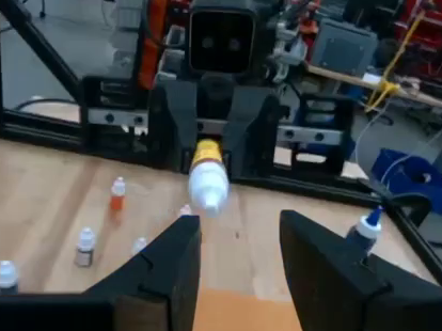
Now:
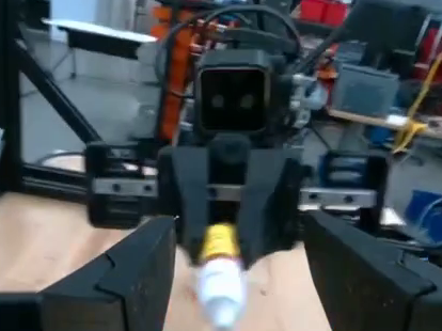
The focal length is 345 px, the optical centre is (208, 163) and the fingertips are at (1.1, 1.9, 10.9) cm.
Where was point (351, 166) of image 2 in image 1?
[323, 108]
